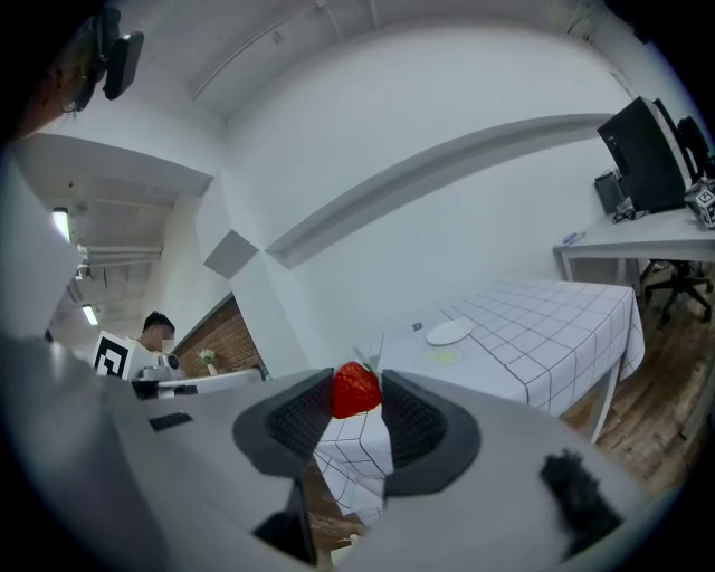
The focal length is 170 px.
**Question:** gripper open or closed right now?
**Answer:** It's closed on a red strawberry.

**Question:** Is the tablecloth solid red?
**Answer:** No, it's white with a dark grid pattern.

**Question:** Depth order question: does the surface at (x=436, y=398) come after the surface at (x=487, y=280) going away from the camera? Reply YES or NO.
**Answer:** NO.

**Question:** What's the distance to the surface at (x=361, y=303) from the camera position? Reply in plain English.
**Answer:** The surface at (x=361, y=303) sits about 90.7 cm away.

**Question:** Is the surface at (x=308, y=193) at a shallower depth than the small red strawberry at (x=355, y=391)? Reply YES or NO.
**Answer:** NO.

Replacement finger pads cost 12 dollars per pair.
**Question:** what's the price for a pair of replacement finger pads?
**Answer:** 12 dollars

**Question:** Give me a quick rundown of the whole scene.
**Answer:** Fisheye view from a gripper in a white-walled room with a wooden floor, with a red strawberry held between the dark fingers. Ahead is a table with a white grid-pattern cloth and a white plate on it. A desk with a monitor is on the right, and a person is visible in the background on the left.

